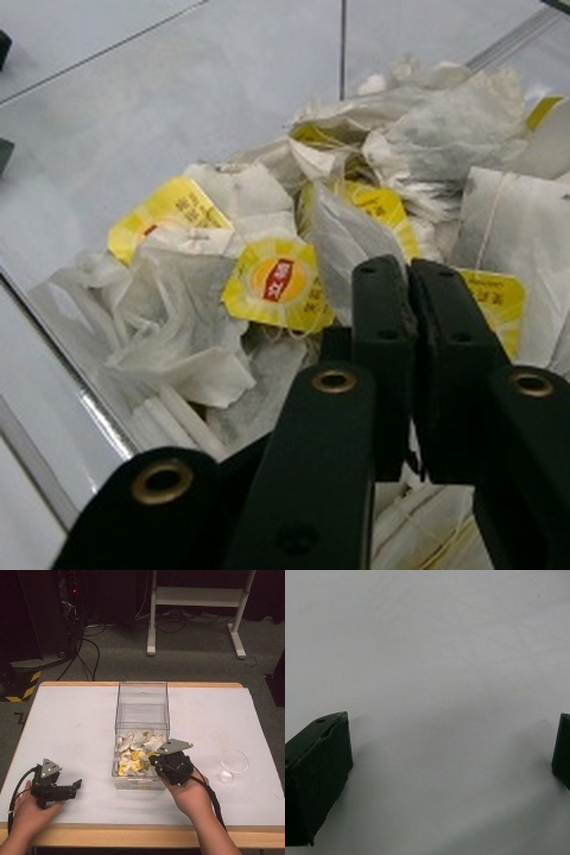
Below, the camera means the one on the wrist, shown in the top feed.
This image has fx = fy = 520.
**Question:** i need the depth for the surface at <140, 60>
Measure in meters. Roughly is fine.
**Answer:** 0.30 meters

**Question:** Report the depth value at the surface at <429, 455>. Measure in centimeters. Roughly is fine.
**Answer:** 8 centimeters

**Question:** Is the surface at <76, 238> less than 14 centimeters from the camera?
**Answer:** no

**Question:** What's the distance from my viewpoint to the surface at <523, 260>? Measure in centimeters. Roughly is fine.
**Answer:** 14 centimeters

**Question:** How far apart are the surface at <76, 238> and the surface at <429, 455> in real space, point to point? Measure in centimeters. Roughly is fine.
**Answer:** 20 centimeters

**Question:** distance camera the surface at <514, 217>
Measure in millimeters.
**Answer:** 136 millimeters

